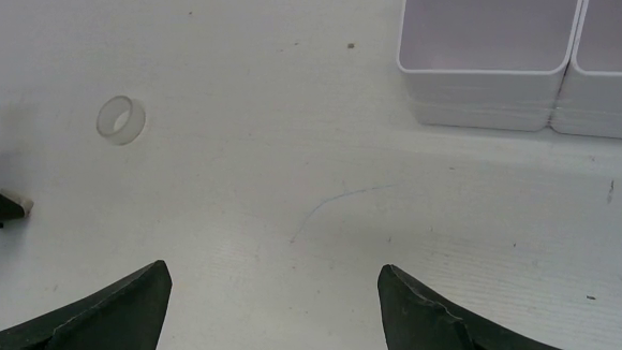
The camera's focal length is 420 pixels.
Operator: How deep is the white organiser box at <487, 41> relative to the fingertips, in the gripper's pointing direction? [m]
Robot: Around 0.192 metres to go.
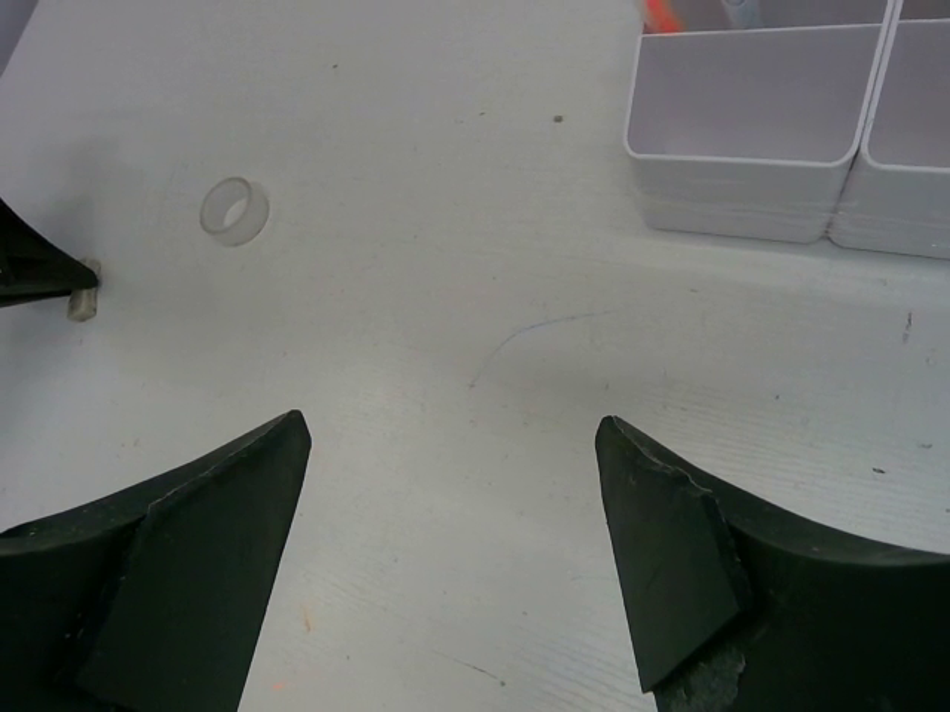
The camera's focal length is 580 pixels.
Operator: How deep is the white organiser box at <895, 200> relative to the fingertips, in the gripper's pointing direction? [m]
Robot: Around 0.124 metres to go.
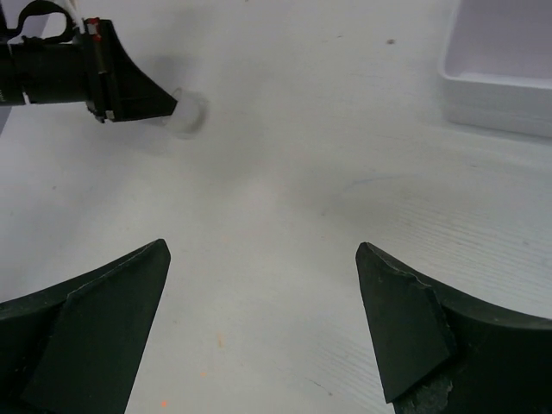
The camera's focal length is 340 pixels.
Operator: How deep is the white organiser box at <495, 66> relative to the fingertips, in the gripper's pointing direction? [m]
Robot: Around 0.177 metres to go.
